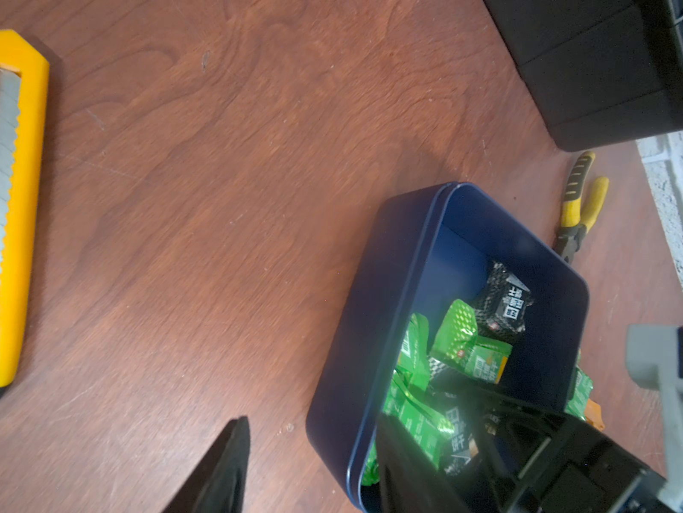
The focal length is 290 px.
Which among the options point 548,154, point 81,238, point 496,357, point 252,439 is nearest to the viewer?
point 81,238

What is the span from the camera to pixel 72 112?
0.127 m

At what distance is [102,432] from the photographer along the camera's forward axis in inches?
5.30

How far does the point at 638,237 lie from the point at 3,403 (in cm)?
67.7

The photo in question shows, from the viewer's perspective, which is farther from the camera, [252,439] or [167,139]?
[252,439]

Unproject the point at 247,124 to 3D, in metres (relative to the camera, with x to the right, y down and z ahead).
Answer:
(-0.057, -0.074, 0.169)

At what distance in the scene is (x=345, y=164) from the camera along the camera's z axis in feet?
0.666

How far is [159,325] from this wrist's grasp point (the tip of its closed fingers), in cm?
10.6

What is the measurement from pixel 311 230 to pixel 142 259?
9.9 centimetres

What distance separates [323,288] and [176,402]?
0.350 feet

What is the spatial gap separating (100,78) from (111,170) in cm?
4.2

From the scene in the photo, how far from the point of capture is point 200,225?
6.15 inches

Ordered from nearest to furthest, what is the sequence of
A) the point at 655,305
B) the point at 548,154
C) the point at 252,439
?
the point at 252,439
the point at 548,154
the point at 655,305

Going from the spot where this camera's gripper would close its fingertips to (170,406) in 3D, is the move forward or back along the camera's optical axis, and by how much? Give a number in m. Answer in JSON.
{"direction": "forward", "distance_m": 0.056}

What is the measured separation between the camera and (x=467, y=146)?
26.6cm

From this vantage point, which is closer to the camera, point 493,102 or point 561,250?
point 493,102

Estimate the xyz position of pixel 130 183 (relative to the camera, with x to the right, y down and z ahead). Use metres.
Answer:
(-0.109, -0.035, 0.139)

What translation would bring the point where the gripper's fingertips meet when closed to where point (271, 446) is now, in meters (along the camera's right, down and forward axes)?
(-0.037, 0.063, 0.086)

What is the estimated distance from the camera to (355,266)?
0.209 m

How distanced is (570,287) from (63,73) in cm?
35.2

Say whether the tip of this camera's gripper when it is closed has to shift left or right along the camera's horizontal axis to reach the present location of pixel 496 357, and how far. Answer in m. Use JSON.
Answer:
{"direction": "right", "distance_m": 0.138}

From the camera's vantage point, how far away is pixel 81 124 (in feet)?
0.421

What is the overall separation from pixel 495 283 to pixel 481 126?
134 mm

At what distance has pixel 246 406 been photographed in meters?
0.171

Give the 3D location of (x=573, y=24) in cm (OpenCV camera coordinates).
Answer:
(18.2, -17.2, 24.8)

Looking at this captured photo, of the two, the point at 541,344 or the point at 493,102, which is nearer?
the point at 541,344

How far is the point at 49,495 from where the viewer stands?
124 mm
